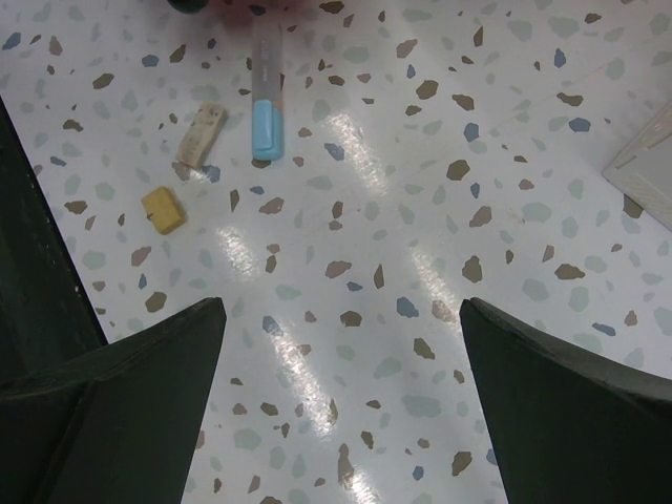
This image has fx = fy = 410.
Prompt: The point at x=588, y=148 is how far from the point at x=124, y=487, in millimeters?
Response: Around 349 mm

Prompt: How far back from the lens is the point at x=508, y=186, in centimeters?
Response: Around 31.3 cm

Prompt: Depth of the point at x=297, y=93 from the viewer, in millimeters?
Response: Around 340 mm

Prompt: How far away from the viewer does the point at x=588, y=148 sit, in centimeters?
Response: Around 31.0 cm

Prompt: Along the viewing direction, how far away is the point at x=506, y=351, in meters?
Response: Around 0.109 m

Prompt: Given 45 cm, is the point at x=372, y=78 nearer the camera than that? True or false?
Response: True

